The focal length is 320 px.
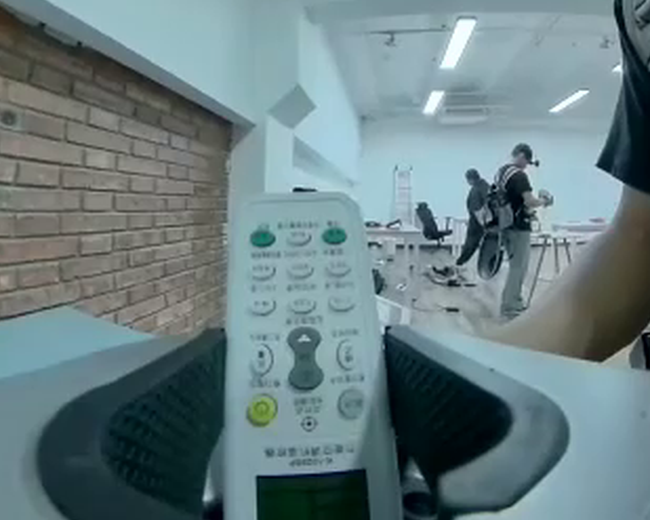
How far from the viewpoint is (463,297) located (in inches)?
139.34

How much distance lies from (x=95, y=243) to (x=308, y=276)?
2.951ft

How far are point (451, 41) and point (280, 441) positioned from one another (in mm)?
3893

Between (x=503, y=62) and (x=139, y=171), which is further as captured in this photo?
(x=503, y=62)

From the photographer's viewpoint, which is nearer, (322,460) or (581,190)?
(322,460)

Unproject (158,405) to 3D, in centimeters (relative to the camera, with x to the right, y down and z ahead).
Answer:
(-3.4, 3.2, 6.3)

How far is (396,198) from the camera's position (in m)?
4.83

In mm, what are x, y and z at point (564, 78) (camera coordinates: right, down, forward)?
(3491, -2319, 3437)

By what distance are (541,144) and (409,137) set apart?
7.330 feet

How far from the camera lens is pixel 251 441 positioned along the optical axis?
0.282 feet

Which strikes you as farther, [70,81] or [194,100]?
[194,100]

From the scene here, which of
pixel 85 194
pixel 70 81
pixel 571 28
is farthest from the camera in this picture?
pixel 571 28

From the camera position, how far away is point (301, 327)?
0.09 meters

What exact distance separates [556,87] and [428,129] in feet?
6.89

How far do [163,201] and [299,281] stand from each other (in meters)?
1.10

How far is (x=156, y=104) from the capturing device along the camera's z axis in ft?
2.94

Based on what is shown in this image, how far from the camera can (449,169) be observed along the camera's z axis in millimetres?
4683

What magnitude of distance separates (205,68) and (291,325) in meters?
1.17

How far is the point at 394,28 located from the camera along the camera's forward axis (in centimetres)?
280.2

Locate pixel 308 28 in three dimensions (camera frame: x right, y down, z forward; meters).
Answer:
(-0.078, -1.268, 1.441)

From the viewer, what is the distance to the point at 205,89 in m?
0.96

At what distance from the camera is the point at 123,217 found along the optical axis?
841 millimetres

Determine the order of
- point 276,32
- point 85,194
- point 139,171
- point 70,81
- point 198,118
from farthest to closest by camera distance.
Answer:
point 276,32
point 198,118
point 139,171
point 85,194
point 70,81
